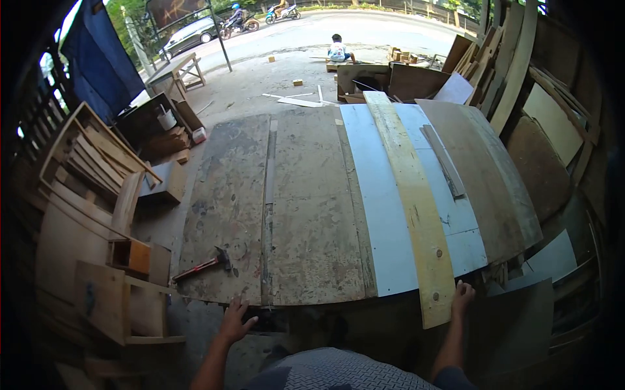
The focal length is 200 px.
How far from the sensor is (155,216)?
1.71 metres

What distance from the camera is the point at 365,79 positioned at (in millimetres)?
1841

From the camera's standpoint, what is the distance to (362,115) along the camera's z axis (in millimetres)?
962

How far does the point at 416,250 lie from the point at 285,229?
454 millimetres

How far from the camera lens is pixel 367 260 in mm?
623

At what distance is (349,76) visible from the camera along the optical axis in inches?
72.94

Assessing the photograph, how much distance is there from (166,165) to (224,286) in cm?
178.7

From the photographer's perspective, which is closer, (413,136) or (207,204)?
(207,204)

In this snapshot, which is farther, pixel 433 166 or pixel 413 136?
pixel 413 136

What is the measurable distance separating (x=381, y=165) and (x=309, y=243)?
432mm

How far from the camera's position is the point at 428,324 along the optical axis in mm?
476

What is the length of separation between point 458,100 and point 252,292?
87.91 inches

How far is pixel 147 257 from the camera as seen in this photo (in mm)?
1173

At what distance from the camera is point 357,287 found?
0.58 metres

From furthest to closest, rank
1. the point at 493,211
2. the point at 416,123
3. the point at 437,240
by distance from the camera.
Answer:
1. the point at 416,123
2. the point at 493,211
3. the point at 437,240

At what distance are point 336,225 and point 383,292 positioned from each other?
0.28 metres

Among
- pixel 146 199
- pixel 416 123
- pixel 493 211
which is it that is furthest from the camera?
pixel 146 199

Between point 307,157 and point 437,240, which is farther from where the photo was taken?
point 307,157

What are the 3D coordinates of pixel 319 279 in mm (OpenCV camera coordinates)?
(24, 253, 597)

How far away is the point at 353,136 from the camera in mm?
884

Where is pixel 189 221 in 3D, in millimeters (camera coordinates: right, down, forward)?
(-508, 96, 726)

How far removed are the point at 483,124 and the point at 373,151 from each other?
91.6 centimetres

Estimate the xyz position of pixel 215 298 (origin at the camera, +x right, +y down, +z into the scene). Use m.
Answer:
(-0.329, 0.342, 0.570)
